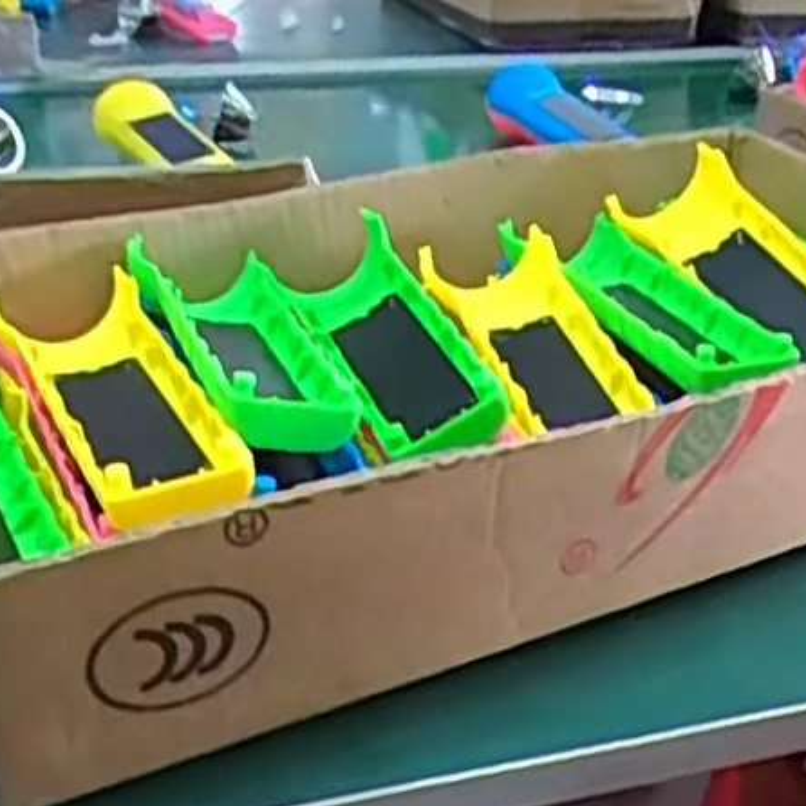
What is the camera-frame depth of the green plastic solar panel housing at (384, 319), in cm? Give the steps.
Opposite edges: (361, 212), (507, 418)
True size across the view ≈ 8.9 cm
Size in pixels = √((507 − 361)² + (418 − 212)²) = 252 px
Focal length ≈ 1270 px
Depth = focal length × true size / size in pixels = 1270 × 8.9 / 252 = 44.9 cm
